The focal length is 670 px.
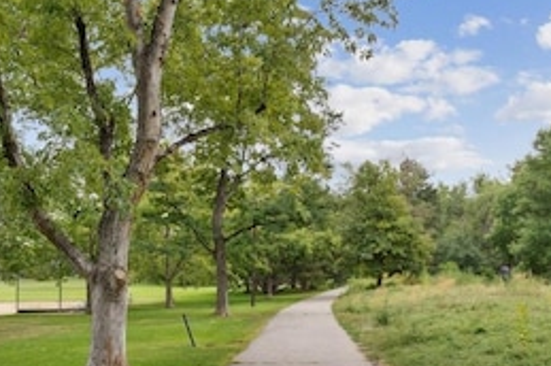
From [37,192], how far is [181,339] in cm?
828

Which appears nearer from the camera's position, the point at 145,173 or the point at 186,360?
the point at 145,173

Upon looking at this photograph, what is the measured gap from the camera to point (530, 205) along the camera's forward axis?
48619 millimetres

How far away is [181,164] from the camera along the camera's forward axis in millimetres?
22822

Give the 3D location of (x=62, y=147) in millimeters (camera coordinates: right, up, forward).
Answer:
(-3137, 517, 9628)

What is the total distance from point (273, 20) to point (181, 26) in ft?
5.12

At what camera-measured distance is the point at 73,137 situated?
9.80 m

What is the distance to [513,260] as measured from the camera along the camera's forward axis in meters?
57.5

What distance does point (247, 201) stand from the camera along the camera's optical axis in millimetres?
32186

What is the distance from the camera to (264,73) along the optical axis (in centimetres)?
1205

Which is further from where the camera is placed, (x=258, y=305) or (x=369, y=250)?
(x=369, y=250)

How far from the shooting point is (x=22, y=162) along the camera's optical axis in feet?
30.0

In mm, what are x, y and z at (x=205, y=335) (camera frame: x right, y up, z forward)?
(-1911, -4121, 17665)

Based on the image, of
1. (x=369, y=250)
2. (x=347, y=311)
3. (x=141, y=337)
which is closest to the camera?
(x=141, y=337)

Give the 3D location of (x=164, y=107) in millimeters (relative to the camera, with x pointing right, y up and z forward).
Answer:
(-2498, 1643, 14962)

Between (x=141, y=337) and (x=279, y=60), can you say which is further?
(x=141, y=337)

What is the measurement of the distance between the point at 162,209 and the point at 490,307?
16.6 meters

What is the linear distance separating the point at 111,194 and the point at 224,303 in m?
17.8

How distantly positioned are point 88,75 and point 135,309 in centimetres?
2494

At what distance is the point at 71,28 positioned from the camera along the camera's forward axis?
10.4 metres

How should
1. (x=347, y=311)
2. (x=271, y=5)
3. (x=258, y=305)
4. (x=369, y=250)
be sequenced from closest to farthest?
(x=271, y=5) < (x=347, y=311) < (x=258, y=305) < (x=369, y=250)

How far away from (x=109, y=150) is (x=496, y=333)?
24.9 ft

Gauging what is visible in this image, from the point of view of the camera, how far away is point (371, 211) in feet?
145
